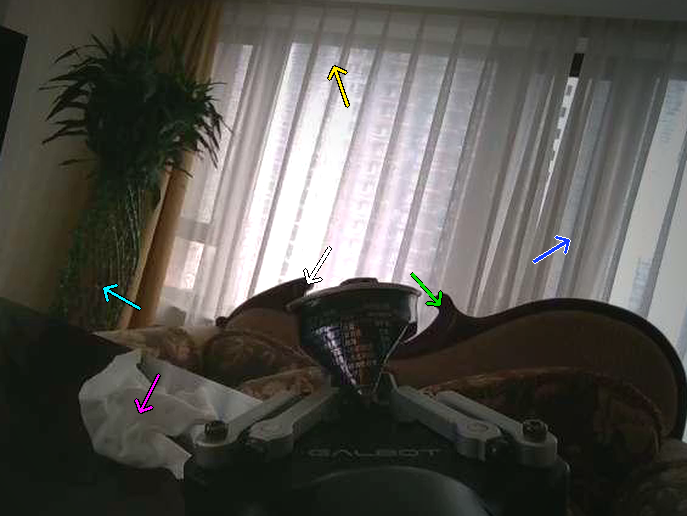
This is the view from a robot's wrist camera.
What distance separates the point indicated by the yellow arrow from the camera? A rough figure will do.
2.6 meters
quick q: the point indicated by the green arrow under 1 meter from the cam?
No
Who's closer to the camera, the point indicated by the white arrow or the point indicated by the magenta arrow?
The point indicated by the magenta arrow
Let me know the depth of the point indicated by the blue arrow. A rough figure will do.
2.2 meters
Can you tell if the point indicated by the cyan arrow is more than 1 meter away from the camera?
Yes
